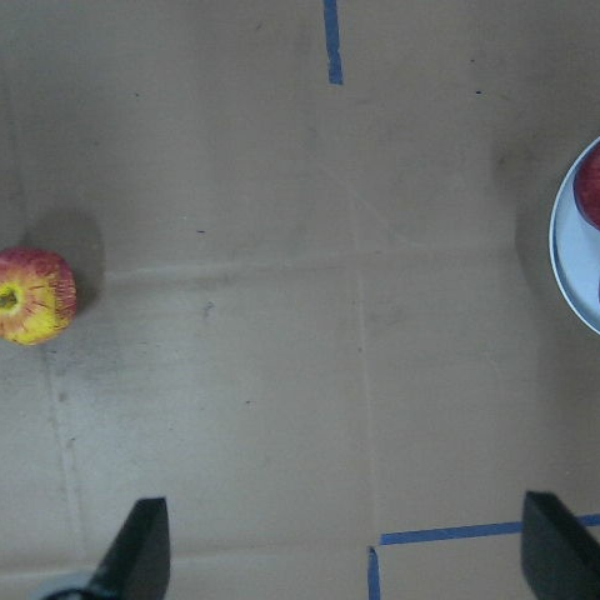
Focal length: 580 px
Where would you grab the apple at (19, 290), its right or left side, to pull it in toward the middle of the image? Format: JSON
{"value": "right"}
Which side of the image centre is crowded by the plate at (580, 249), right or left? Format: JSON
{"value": "right"}
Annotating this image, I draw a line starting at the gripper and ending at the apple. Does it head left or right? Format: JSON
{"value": "left"}
